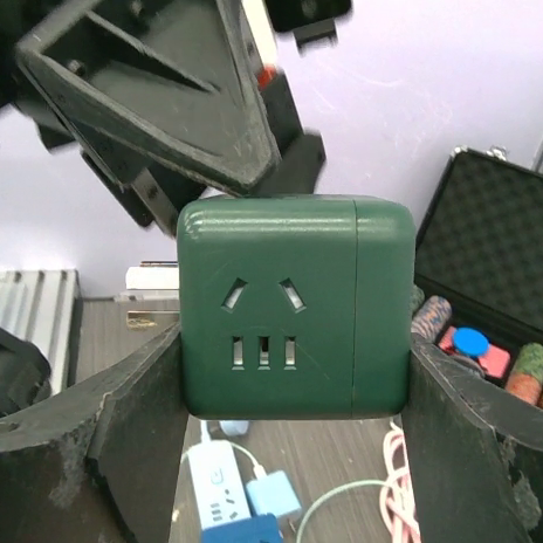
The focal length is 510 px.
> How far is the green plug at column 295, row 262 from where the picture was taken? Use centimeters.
11.8 cm
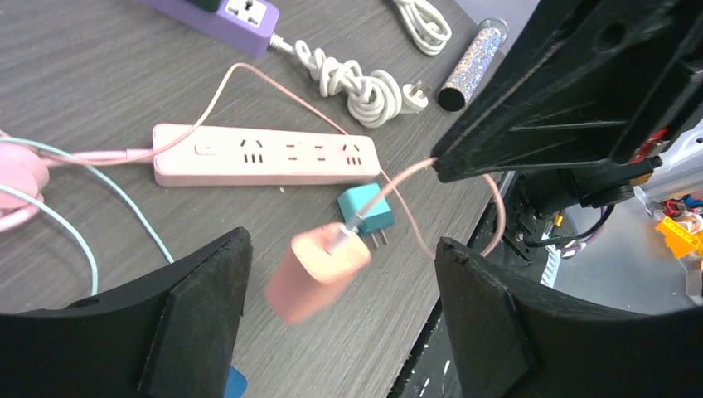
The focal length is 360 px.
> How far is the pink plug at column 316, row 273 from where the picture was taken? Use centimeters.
16.1 cm
